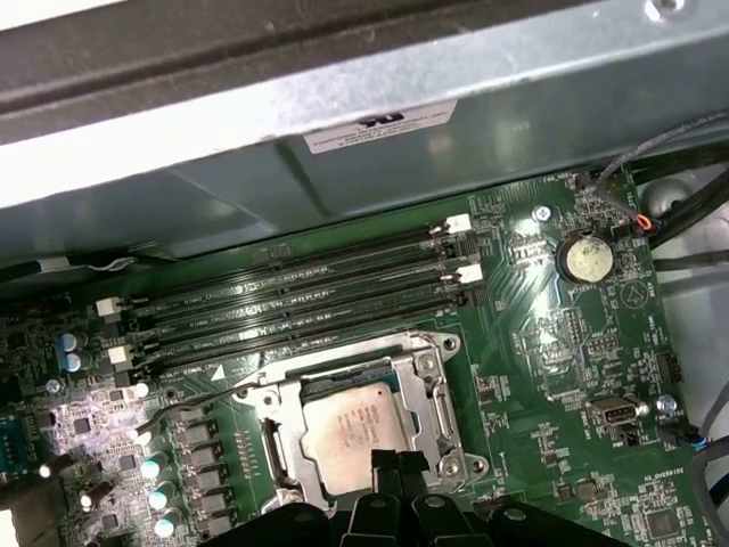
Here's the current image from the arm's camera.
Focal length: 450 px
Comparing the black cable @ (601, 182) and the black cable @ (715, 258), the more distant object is the black cable @ (715, 258).
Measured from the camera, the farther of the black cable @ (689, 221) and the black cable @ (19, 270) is the black cable @ (689, 221).
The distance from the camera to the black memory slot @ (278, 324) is 198 mm.
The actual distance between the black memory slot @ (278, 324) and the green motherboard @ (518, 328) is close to 106 mm.
